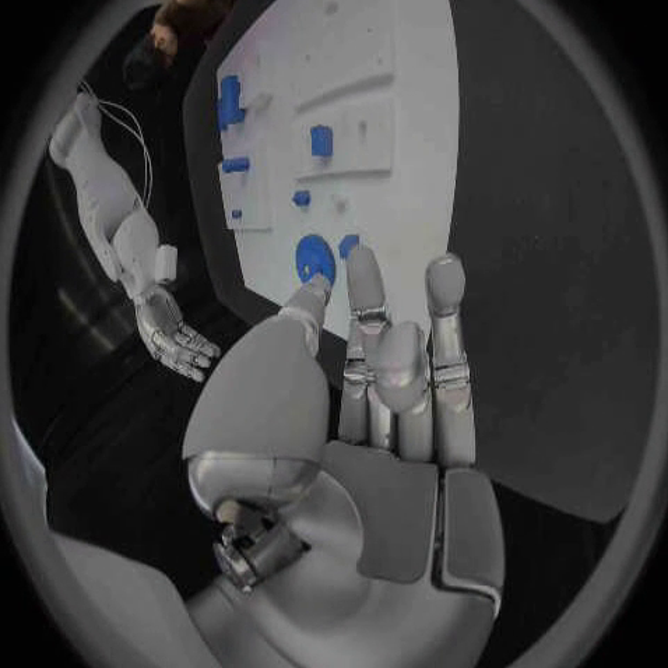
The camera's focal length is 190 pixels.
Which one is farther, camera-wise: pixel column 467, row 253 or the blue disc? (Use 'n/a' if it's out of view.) blue disc
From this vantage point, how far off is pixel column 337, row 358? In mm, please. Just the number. 288
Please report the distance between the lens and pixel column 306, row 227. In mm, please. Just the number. 213
